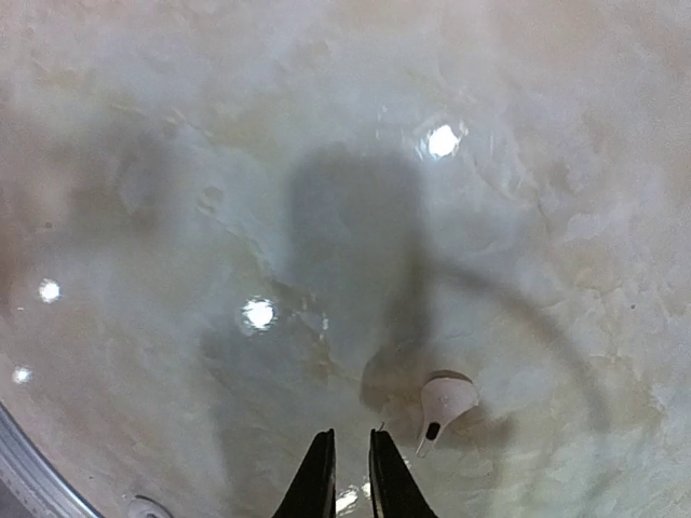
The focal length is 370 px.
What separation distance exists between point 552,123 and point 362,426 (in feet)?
0.364

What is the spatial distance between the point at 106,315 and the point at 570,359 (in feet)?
0.547

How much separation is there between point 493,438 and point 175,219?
12.9 cm

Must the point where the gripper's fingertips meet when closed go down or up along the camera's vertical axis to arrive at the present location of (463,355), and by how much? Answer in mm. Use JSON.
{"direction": "up", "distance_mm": 23}

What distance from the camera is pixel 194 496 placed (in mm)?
137

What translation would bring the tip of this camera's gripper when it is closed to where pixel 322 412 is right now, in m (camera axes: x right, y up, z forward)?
(-0.009, 0.001, 0.022)

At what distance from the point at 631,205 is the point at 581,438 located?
8.4 centimetres

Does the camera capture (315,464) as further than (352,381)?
No

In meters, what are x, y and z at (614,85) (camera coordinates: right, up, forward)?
(0.080, 0.051, 0.081)

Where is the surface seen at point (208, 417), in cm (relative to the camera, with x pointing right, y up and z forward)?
(-5.2, -6.0, 12.3)

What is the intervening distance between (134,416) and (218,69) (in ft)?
0.459

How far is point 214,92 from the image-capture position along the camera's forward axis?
3.88 inches

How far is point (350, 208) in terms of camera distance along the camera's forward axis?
10.0 cm

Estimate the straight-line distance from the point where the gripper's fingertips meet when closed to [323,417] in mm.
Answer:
24

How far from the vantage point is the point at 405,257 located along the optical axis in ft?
0.332

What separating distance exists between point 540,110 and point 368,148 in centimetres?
5.0

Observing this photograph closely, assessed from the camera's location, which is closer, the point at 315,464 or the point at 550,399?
the point at 315,464

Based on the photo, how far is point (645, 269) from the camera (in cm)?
9.1

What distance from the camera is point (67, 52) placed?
0.102 m

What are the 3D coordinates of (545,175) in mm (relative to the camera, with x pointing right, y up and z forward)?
(55, 23, 91)

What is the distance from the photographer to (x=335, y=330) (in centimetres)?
10.8

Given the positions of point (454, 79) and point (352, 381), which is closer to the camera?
point (454, 79)

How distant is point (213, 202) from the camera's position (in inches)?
4.16

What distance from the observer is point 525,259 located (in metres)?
0.096

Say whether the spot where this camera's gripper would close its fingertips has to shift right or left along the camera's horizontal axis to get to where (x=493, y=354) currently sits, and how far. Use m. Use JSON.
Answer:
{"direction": "right", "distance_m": 0.043}
